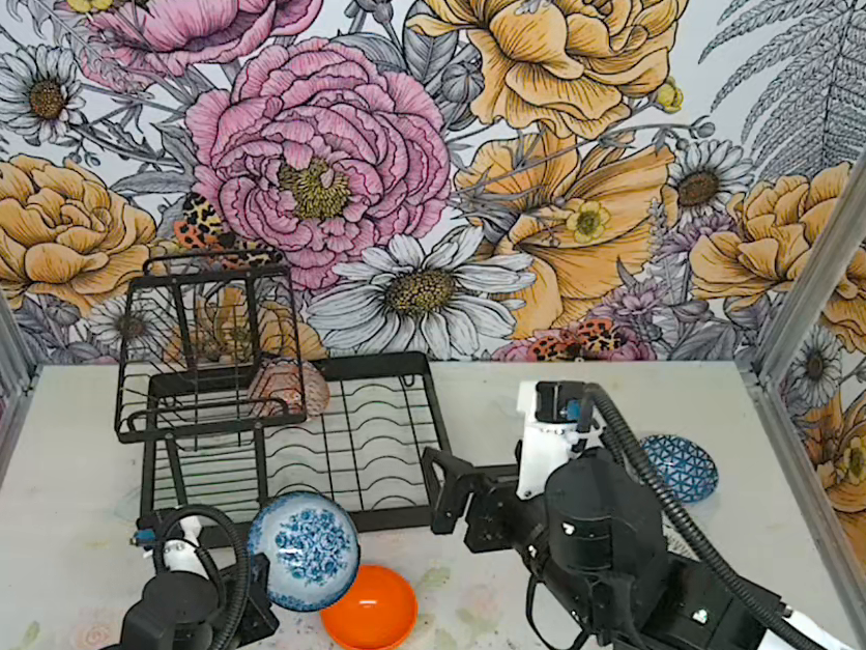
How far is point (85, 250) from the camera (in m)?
1.11
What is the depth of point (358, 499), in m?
1.06
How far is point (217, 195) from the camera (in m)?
1.05
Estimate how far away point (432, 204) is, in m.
1.06
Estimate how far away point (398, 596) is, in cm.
93.6
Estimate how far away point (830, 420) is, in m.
1.13
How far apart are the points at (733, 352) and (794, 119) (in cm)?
40.3
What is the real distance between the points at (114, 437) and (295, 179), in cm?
42.8
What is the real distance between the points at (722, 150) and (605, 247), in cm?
18.5
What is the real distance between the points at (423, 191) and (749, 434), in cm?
60.8
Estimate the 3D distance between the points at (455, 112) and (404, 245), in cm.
19.5
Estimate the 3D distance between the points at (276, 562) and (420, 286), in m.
0.53
